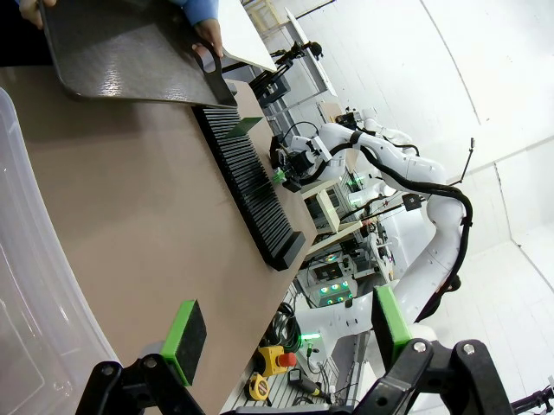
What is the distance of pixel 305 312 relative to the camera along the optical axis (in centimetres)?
99.0

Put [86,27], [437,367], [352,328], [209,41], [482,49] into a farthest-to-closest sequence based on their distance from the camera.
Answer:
[482,49], [352,328], [209,41], [86,27], [437,367]

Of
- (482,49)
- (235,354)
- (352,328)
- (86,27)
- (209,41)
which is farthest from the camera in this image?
(482,49)

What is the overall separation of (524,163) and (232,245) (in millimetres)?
3629

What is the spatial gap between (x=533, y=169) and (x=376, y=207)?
204.5cm

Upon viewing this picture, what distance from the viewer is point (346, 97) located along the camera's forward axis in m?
3.125

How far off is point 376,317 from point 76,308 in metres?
0.263

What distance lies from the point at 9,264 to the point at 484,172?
3744 mm

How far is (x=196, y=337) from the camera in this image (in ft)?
0.405

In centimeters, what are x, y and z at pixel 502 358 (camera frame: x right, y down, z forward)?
(162.3, 105.3, 166.1)

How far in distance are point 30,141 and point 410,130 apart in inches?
130.94

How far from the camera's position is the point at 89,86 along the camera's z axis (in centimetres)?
29.7

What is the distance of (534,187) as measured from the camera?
2770 mm

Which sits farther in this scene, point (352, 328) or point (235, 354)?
point (352, 328)

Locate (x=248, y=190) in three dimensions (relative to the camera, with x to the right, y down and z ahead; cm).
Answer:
(-6.7, -5.0, 72.6)

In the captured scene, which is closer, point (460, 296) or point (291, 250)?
point (291, 250)

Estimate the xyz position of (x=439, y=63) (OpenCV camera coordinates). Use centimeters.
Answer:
(169.1, -154.9, 270.9)

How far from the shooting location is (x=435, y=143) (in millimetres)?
2997

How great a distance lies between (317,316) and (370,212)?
7.172 ft

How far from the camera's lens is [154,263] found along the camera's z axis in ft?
1.414

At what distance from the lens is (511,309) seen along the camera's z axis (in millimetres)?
2051

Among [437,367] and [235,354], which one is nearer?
[437,367]

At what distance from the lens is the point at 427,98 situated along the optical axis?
2871mm
